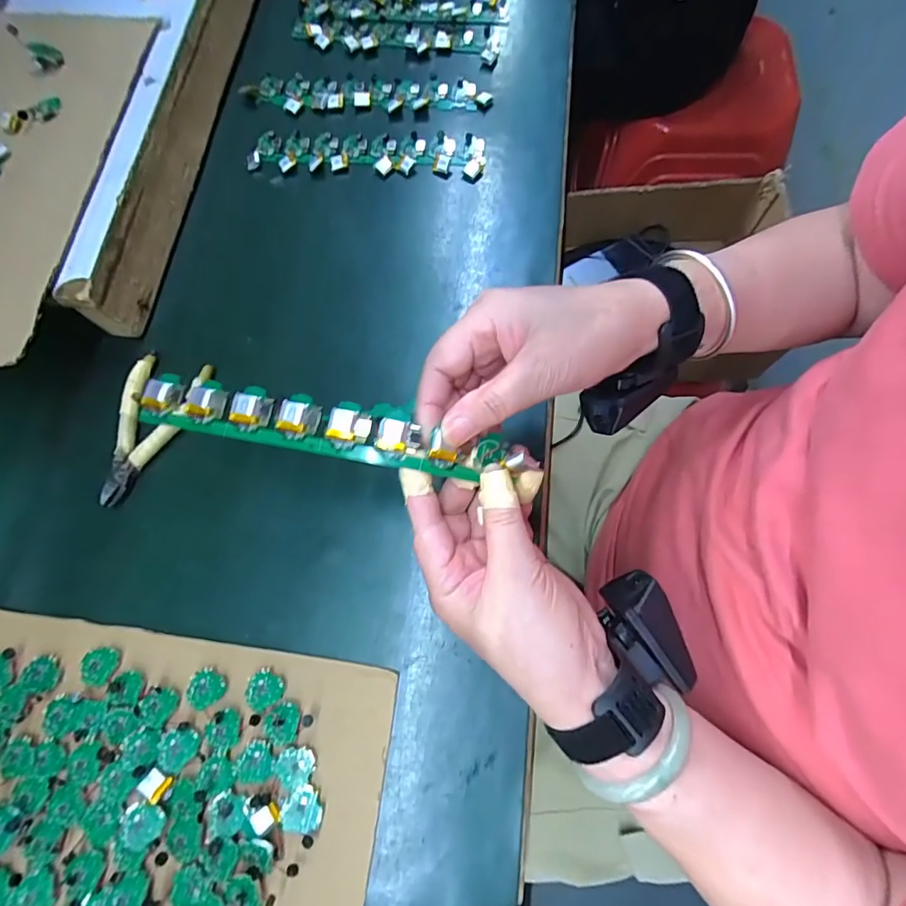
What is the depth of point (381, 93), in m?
0.47
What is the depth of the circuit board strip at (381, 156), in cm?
44.9
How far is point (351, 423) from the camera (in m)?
0.26
